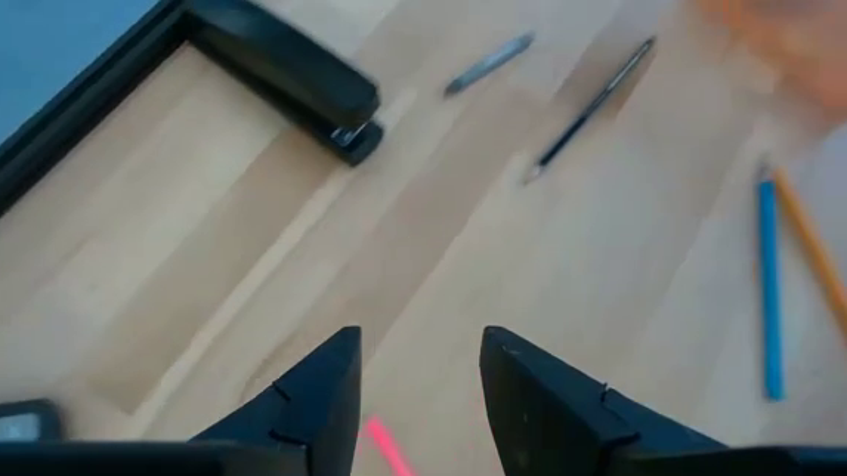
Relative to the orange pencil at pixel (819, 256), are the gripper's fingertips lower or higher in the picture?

lower

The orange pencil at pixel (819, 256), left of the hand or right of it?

right

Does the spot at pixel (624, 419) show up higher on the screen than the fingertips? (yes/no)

no

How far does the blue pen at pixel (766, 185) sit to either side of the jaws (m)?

right 0.280 m

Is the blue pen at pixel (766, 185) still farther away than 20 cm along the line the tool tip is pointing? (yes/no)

yes

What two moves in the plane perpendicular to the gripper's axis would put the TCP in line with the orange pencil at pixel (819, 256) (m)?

right 0.310 m, then down 0.052 m

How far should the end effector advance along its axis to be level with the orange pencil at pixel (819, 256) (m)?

0.232 m

